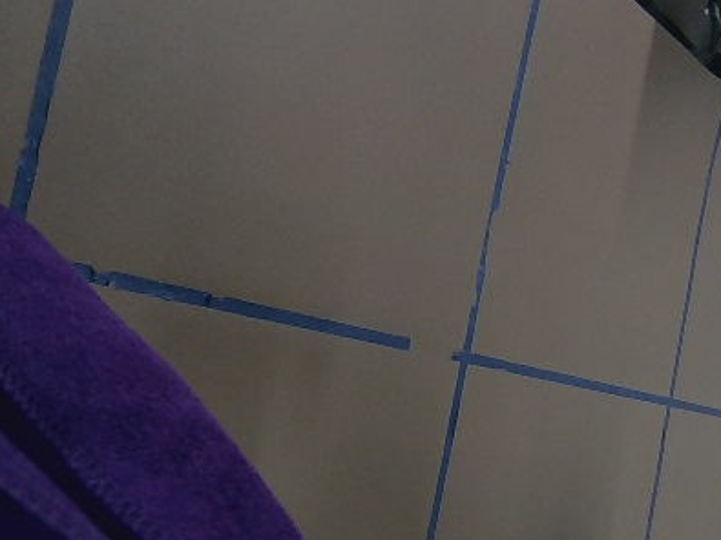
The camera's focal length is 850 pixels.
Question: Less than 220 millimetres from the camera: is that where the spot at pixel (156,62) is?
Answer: nope

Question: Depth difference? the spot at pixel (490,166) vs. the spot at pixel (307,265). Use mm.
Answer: about 133 millimetres

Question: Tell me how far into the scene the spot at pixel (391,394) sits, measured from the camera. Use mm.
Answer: about 669 millimetres

